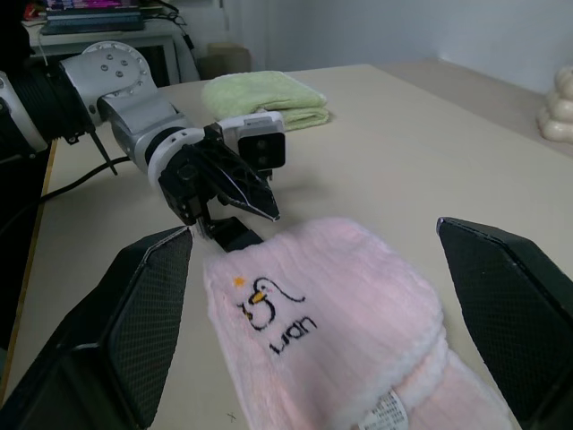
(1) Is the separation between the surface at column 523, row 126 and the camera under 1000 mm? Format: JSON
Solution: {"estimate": true}
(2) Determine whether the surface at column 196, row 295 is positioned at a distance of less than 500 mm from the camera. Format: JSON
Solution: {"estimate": true}
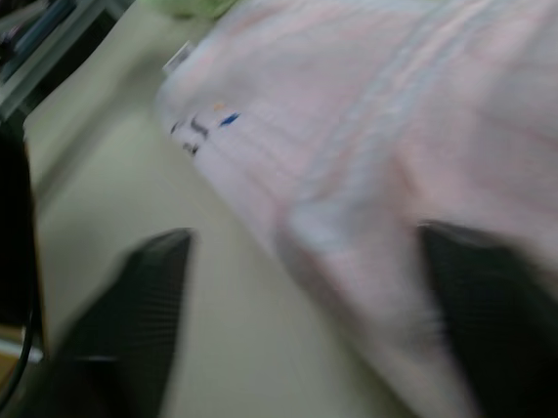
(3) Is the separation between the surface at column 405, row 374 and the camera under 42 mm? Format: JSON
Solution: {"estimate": false}
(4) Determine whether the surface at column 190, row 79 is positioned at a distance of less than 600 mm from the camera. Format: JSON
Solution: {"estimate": true}
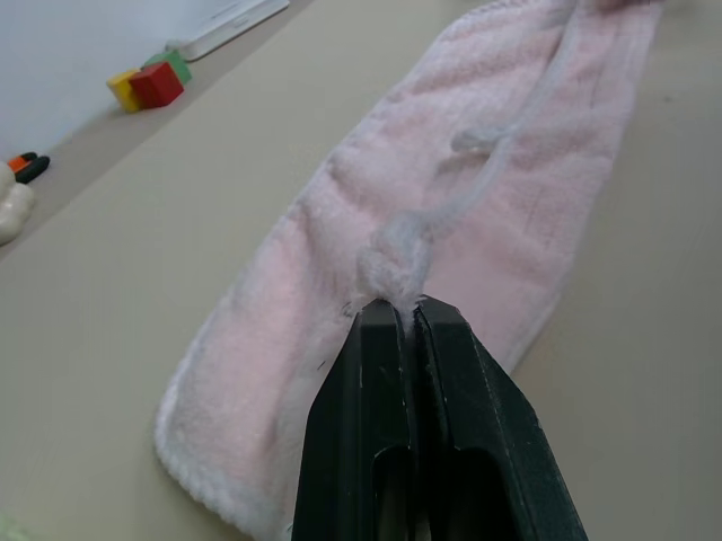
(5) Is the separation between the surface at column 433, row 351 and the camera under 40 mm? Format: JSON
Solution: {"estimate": false}
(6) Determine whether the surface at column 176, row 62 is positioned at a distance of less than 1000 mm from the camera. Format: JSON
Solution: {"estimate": true}
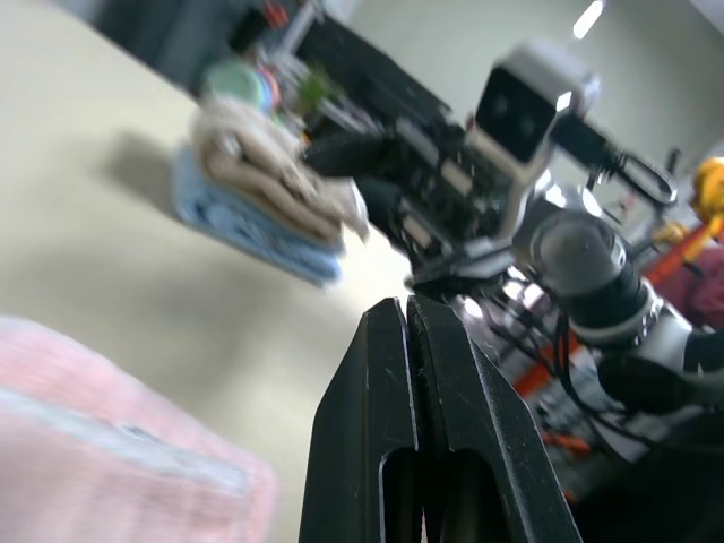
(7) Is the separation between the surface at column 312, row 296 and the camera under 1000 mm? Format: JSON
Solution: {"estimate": true}
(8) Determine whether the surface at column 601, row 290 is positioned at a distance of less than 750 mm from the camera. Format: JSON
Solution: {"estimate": true}
